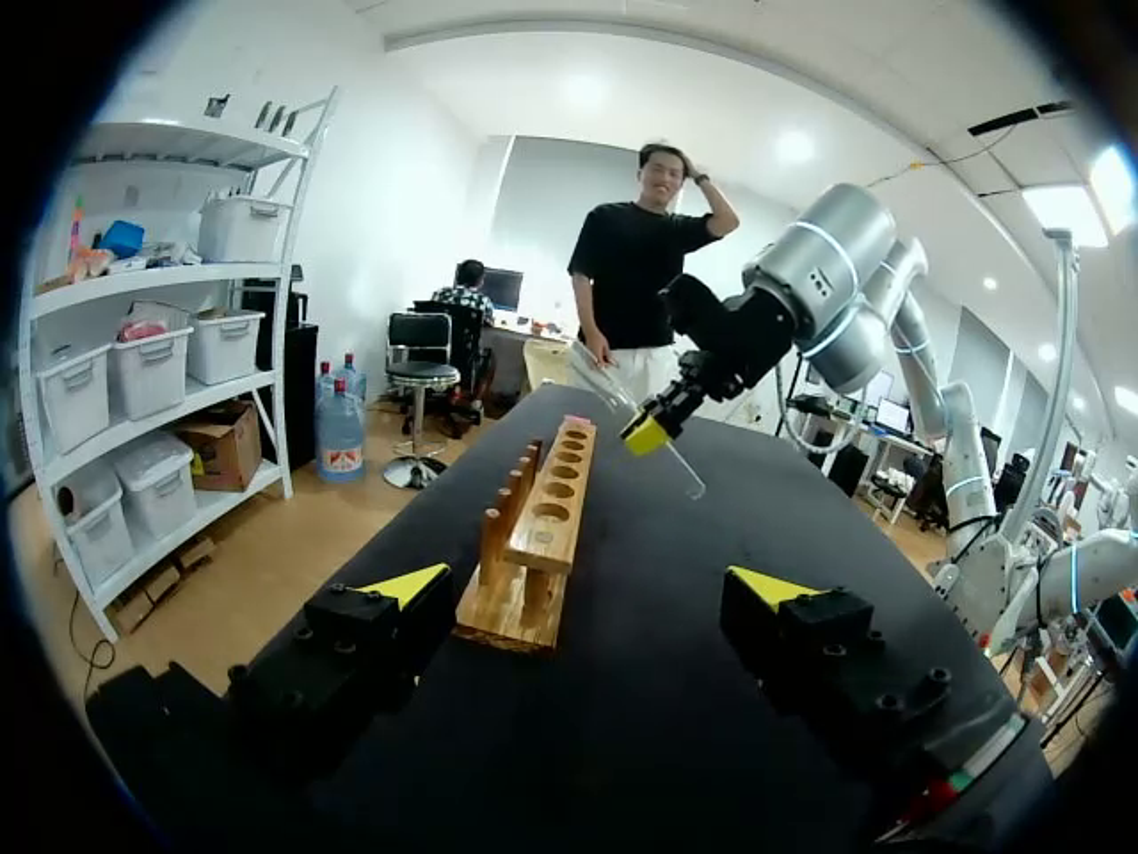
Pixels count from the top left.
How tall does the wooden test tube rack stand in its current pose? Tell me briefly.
I'd say 3.3 inches.
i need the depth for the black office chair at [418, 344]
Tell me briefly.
Somewhere near 66.3 inches.
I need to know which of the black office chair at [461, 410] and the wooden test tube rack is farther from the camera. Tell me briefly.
the black office chair
